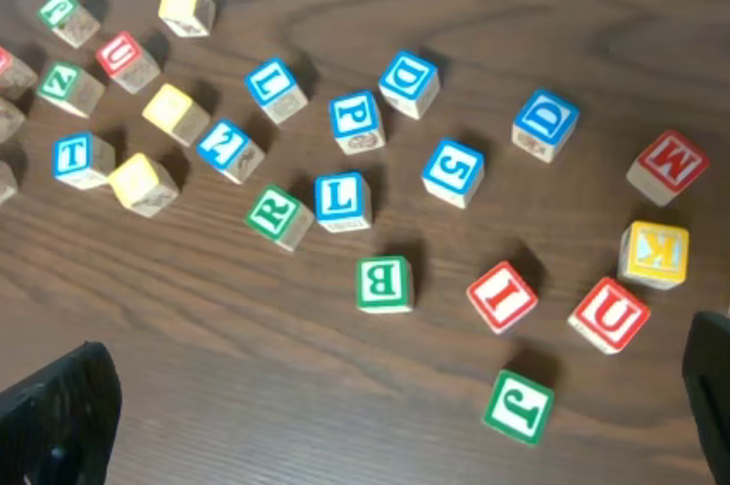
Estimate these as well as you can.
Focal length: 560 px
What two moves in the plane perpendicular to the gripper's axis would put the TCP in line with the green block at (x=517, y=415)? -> The gripper should go 7.0 cm to the right and 16.9 cm down.
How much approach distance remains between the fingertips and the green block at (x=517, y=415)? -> I'd say 14.5 cm.
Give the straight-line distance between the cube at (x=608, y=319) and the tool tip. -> 24.6 cm, roughly.
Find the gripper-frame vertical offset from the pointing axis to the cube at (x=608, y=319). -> The gripper's vertical error to the cube at (x=608, y=319), expressed in its own frame, is 12.8 cm down.
